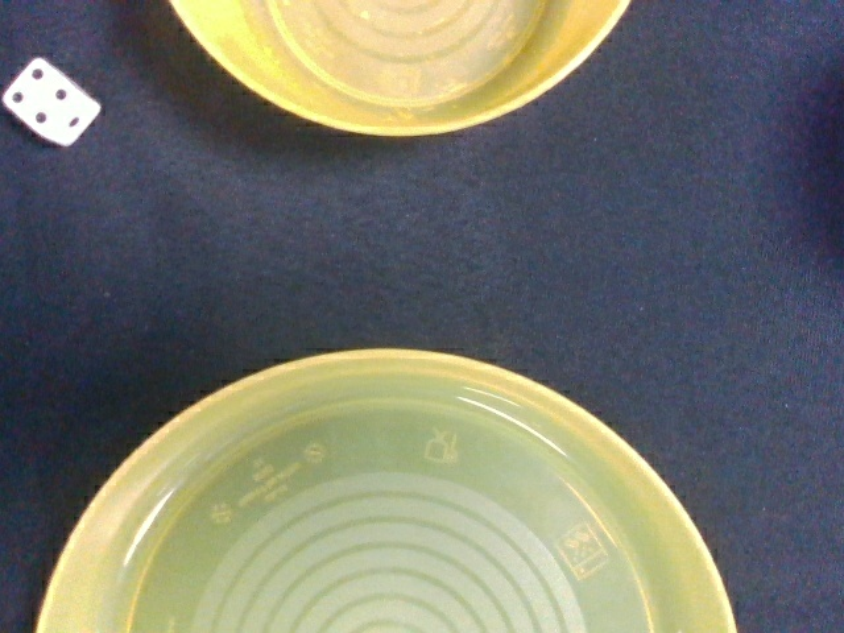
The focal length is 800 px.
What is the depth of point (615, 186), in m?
0.230
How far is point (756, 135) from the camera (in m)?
0.230
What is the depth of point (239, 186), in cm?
23.2
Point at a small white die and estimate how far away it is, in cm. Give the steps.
Position in the image: (52, 102)
Opposite edges: (29, 128), (70, 80)
Apparent size = √((70 - 29)² + (128 - 80)²) = 63 px
Physical size ≈ 1.8 cm
Distance from the camera = focal length × physical size / apparent size = 800 × 1.8 / 63 = 22.9 cm
